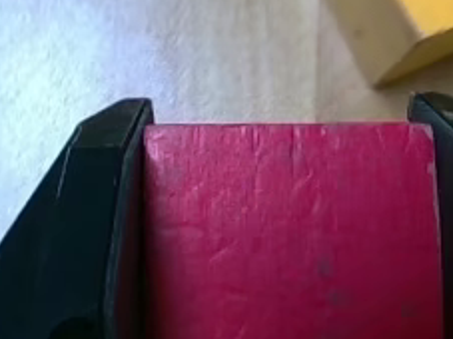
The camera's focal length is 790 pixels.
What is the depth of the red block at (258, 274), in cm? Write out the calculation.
Actual size ≈ 3.8 cm
Edges: (147, 276), (442, 273)
Apparent size = sqrt((442 - 147)^2 + (276 - 273)^2) = 295 px
Depth = focal length * actual size / apparent size = 790 * 3.8 / 295 = 10.2 cm
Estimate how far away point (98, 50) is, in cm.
16.8
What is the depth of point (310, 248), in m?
0.102
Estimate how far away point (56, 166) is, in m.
0.099
